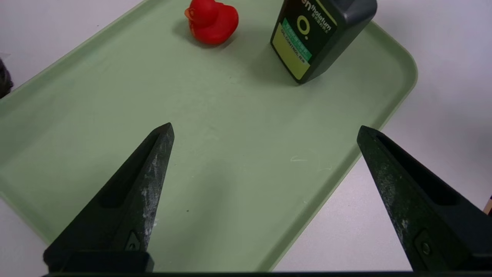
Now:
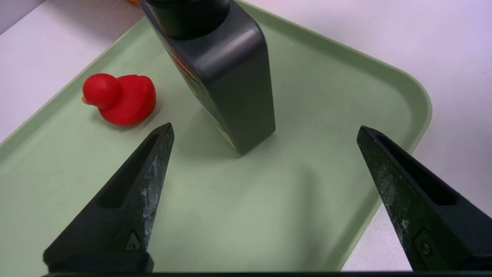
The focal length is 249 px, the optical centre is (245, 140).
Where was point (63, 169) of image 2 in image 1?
[150, 70]
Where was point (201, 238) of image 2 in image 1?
[270, 135]
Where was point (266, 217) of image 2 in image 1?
[314, 128]
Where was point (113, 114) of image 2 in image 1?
[207, 32]
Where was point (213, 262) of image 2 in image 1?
[278, 151]
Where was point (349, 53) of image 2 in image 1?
[376, 30]
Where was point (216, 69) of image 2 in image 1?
[351, 21]
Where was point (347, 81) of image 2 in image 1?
[370, 49]
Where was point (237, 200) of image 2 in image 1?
[294, 114]
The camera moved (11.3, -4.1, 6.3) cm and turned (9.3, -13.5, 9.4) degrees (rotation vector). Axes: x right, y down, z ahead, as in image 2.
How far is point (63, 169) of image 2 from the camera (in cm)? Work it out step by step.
Same point in image 1: (150, 70)
Lens distortion: small
With the camera's turn undone = (150, 70) rotated by (-9.3, 13.5, -9.4) degrees = (208, 125)
Parallax in x = 208 − 63 = 145 px
Pixels from centre = 208 − 245 = -37 px
Depth = (focal length × move right − pixels from centre × move ahead) / parallax = (249 × 11.3 − (-37) × 6.3) / 145 = (2813.7 − (-233.1)) / 145 = 3046.8 / 145 = 21.0 cm
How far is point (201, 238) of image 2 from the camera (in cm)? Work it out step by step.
Same point in image 1: (270, 135)
Lens distortion: small
With the camera's turn undone = (270, 135) rotated by (-9.3, 13.5, -9.4) degrees = (334, 167)
Parallax in x = 334 − 201 = 133 px
Pixels from centre = 334 − 245 = 89 px
Depth = (focal length × move right − pixels from centre × move ahead) / parallax = (249 × 11.3 − 89 × 6.3) / 133 = (2813.7 − 560.7) / 133 = 2253 / 133 = 16.9 cm
